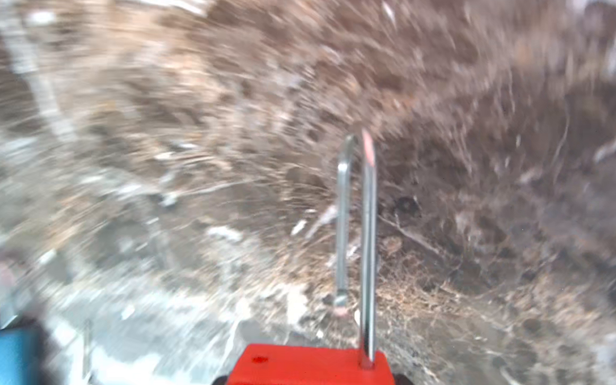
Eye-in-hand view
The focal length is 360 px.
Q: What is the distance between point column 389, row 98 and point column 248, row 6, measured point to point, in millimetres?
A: Around 83 millimetres.
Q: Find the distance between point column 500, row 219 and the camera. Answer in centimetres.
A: That's 17 centimetres.
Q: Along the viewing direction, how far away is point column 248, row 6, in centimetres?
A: Estimated at 18 centimetres.
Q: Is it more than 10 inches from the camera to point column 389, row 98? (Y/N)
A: N
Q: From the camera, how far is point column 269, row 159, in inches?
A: I'd estimate 7 inches.
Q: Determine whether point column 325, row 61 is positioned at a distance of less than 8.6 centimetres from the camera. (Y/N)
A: N
